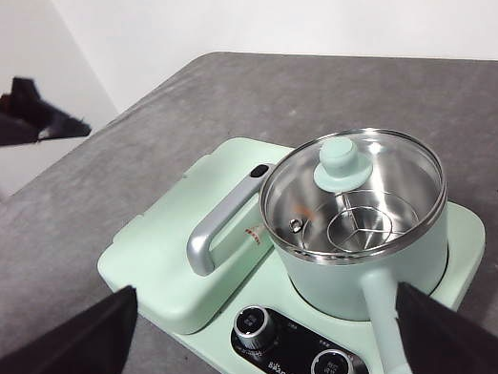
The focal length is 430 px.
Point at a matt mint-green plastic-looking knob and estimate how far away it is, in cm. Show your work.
Pixel: (344, 168)
Edges: (337, 192), (351, 140)
Span in the image = sqrt((351 - 337)^2 + (192 - 140)^2) = 54 px
True span: about 4.2 cm
Distance = focal length * true span / span in the image = 430 * 4.2 / 54 = 33.4 cm
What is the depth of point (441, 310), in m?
0.103
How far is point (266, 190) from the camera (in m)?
0.386
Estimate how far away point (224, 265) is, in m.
0.420
